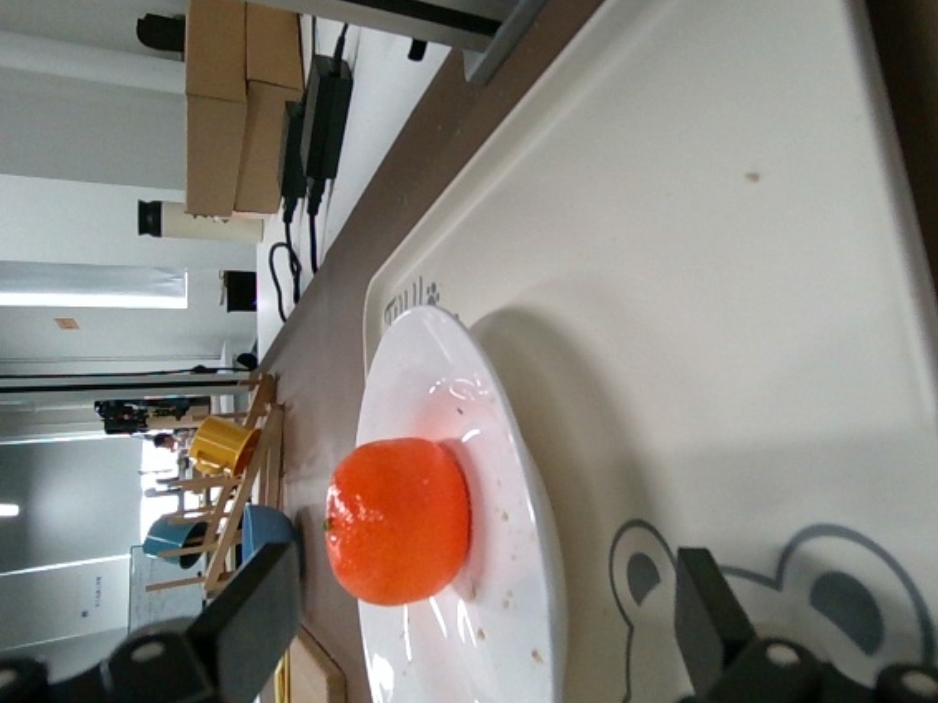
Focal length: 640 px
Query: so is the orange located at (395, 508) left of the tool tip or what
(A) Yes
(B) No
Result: (A)
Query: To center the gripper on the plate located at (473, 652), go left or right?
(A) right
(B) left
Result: (B)
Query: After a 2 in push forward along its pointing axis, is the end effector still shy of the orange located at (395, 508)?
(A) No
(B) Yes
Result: (B)
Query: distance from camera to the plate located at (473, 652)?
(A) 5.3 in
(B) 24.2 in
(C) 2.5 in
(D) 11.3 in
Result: (D)
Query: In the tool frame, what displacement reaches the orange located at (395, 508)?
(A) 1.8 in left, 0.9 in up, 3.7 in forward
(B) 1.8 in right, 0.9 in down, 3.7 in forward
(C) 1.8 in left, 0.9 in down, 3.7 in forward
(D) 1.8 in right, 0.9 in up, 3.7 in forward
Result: (C)
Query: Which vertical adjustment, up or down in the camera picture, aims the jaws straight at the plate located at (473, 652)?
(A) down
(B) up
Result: (A)
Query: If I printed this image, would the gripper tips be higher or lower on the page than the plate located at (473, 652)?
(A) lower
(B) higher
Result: (B)
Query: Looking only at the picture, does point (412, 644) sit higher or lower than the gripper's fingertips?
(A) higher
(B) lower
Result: (B)
